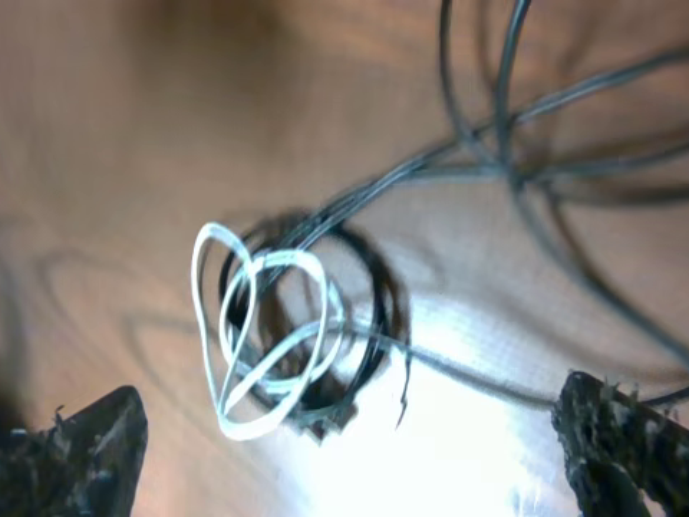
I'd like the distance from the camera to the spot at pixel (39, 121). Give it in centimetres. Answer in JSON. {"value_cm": 37.0}
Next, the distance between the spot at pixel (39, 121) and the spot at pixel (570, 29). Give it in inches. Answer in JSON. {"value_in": 15.1}
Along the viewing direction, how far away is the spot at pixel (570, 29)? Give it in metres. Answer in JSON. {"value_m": 0.199}
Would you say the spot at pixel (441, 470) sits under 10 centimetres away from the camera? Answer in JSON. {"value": false}
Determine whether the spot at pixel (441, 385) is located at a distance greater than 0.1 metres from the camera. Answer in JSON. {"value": true}
